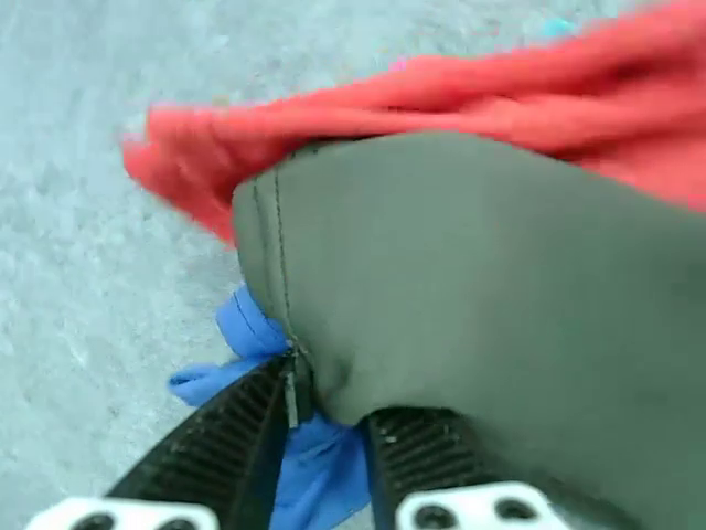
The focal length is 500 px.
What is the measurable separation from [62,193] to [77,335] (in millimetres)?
66

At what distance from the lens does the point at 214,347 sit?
22.7 centimetres

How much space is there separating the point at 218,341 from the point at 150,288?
0.132 feet

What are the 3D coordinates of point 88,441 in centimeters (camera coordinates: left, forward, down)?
(11.8, 23.6, 8.4)

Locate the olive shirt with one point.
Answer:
(474, 299)

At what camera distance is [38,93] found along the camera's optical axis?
0.237 m

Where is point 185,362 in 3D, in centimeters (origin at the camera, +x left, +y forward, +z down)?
(7.0, 22.7, 4.6)

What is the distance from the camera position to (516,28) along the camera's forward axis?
208mm

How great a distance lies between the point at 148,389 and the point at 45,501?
0.079m

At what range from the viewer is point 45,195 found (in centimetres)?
23.8

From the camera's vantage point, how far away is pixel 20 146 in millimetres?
239

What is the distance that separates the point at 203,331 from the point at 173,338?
1.4 centimetres

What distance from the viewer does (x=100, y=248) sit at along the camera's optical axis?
23.3 cm

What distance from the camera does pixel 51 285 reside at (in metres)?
0.237

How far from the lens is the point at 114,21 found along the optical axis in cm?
23.0
